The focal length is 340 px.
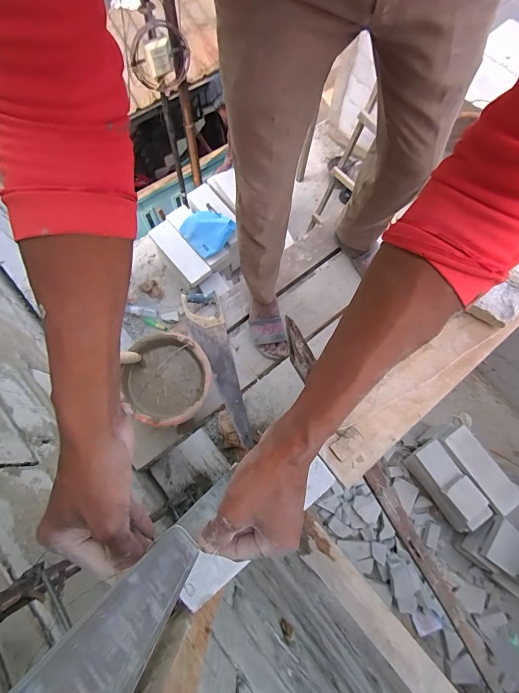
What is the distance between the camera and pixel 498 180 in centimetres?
21.0

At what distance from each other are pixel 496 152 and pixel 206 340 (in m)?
0.978

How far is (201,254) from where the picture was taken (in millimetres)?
2828

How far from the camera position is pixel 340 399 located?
0.906ft

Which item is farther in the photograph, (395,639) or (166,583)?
(395,639)

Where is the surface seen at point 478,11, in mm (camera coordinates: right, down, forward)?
(291, -443, 454)

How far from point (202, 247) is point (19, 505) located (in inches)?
100.01

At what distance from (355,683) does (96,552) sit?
221.9 centimetres

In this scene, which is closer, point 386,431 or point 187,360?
point 386,431

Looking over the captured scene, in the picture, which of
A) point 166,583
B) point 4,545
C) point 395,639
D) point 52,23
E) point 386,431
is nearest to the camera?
point 52,23

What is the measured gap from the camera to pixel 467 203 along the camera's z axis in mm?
224

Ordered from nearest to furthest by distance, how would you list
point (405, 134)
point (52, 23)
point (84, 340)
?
point (52, 23), point (84, 340), point (405, 134)

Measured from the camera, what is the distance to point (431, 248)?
0.241 metres

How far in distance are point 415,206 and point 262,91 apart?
37.8cm

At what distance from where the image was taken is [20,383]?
2.635ft

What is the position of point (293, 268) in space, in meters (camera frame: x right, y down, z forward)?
(0.121, -0.276, 1.208)

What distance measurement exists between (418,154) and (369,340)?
1.915ft

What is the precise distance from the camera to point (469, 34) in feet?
1.562

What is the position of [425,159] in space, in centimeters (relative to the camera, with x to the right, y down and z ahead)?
(32.4, -36.4, 66.7)

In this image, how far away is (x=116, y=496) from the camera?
0.910 feet

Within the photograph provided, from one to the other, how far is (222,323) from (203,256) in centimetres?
182.0

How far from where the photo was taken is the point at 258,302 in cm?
109.6

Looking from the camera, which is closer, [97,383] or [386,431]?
[97,383]
